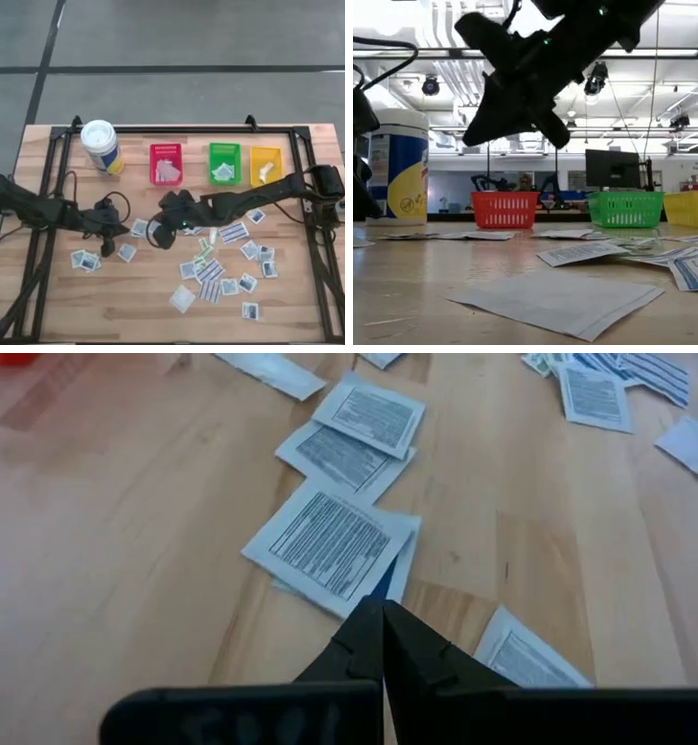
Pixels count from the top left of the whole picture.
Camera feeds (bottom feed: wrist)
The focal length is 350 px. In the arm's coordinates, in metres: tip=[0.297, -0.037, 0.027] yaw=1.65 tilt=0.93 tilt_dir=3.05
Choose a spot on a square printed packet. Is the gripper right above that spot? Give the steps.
Square printed packet: pixel (333, 544)
Going straight down, the gripper lands at: (366, 636)
Gap right in the picture ≈ -0.014 m
Gap up in the picture ≈ 0.036 m
Picture right, in the arm's axes = (cos(yaw), sin(yaw)) = (cos(1.65), sin(1.65)) = (-0.079, 0.997)
Picture up, in the arm's axes = (-sin(yaw), cos(yaw)) = (-0.997, -0.079)
Move = gap right · picture right + gap up · picture up = -0.014 · (-0.079, 0.997) + 0.036 · (-0.997, -0.079) = (-0.035, -0.017) m
Goal = tip + move = (0.297, -0.037) + (-0.035, -0.017) = (0.262, -0.054) m
Distance to move = √((-0.035)² + (-0.017)²) = 0.039 m
Lined up (within 0.02 m)? 0.039 ≥ 0.02, so no
